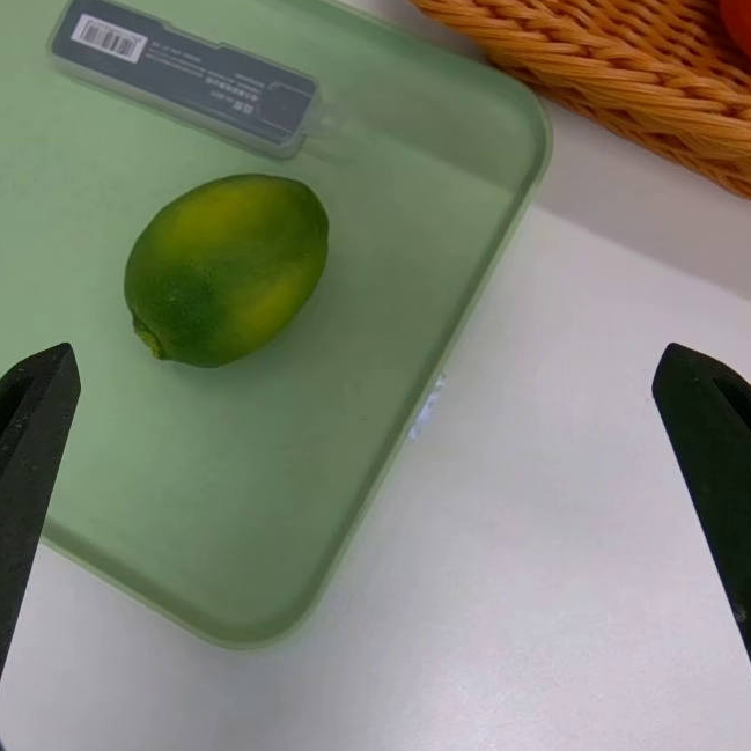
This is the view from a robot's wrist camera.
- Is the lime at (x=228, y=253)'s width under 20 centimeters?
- Yes
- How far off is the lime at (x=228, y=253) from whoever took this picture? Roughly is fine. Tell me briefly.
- Roughly 27 centimeters from the viewpoint.
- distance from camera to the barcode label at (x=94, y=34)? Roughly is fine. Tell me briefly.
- I'd estimate 34 centimeters.
